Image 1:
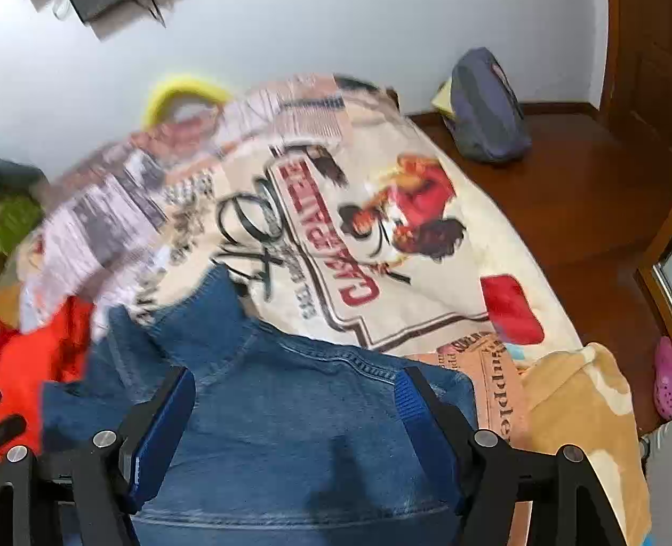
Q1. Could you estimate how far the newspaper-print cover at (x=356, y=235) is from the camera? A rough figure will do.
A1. Around 409mm.

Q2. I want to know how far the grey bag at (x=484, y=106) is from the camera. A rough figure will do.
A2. Around 1053mm.

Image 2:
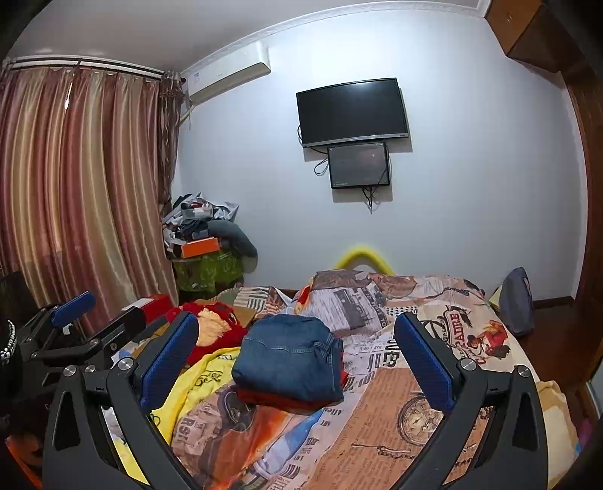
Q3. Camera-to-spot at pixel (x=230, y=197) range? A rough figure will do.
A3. Around 1897mm.

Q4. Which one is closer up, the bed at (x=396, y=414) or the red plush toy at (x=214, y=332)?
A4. The bed.

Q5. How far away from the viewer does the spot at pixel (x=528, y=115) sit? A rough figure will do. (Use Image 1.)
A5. Around 1333mm.

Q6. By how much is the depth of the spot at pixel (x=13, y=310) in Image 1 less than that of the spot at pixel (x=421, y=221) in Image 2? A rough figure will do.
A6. 833mm.

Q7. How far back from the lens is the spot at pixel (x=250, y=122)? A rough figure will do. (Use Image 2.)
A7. Around 1658mm.

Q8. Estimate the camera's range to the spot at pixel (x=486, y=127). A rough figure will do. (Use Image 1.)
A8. Around 1071mm.

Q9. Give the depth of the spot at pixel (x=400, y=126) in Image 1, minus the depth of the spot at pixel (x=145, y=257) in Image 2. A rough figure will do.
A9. -1073mm.

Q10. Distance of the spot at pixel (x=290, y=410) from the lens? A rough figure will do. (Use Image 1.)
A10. Around 252mm.

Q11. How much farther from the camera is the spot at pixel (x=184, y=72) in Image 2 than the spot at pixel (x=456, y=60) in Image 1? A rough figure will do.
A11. 569mm.

